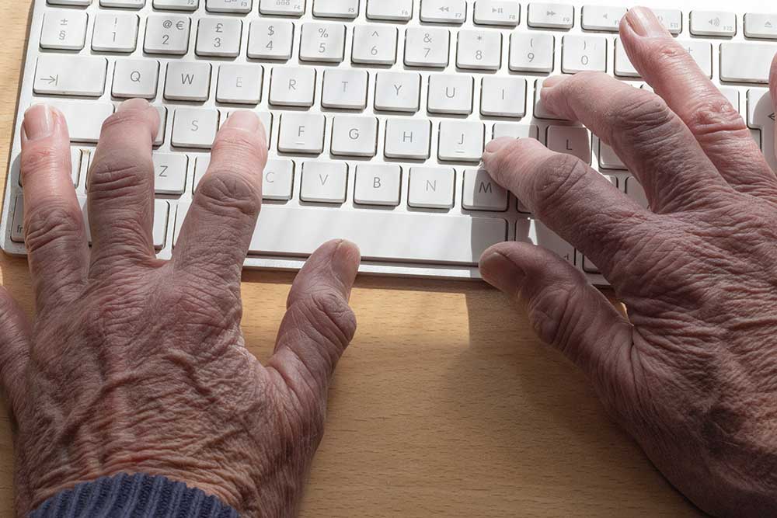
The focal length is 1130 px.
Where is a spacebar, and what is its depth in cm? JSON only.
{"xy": [377, 234], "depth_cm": 37.9}
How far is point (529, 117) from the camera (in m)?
0.390
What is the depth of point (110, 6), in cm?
39.4
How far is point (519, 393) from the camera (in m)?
0.377
